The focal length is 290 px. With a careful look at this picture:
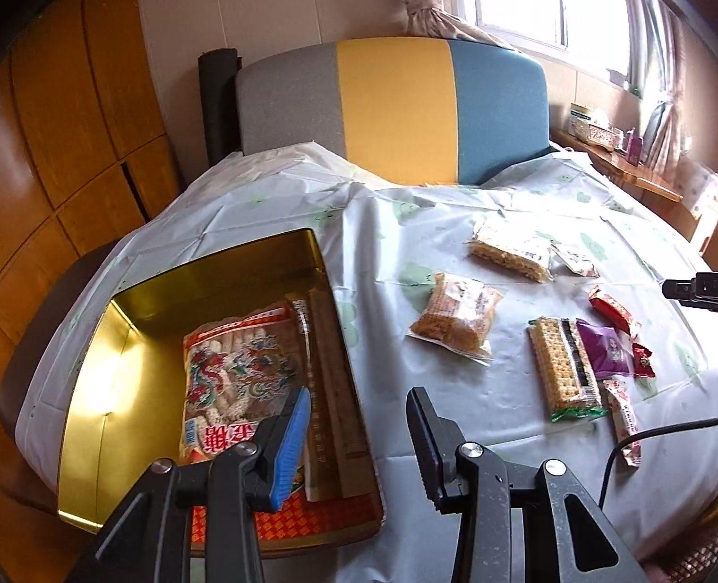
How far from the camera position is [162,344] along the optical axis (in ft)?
0.881

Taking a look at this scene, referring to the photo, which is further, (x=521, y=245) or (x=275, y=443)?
(x=521, y=245)

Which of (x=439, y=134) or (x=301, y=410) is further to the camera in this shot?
(x=439, y=134)

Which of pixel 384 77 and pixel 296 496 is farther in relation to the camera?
pixel 384 77

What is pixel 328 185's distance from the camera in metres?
0.519

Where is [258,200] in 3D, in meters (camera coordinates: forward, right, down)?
(0.496, -0.184, -0.170)

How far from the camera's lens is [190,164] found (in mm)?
1181

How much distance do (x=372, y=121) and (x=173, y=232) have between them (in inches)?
27.92

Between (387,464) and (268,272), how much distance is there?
0.767 ft

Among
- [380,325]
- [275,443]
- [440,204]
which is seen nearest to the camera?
[275,443]

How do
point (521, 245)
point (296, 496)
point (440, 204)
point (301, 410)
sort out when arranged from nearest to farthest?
point (301, 410), point (296, 496), point (521, 245), point (440, 204)

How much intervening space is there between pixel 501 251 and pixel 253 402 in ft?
0.962

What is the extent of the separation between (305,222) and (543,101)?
101.0cm

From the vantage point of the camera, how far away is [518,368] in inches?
8.36

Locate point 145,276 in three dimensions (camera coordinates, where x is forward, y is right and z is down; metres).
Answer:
(0.382, -0.349, -0.033)

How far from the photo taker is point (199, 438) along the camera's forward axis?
0.547 feet

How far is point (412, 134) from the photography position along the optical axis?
0.858 m

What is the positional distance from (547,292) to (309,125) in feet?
2.942

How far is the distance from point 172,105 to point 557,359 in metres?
1.628

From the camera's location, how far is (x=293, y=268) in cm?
31.6

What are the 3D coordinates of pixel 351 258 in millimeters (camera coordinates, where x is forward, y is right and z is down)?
(325, -8, -37)

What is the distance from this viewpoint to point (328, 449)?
163mm

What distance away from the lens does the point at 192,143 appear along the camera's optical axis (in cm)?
111.5
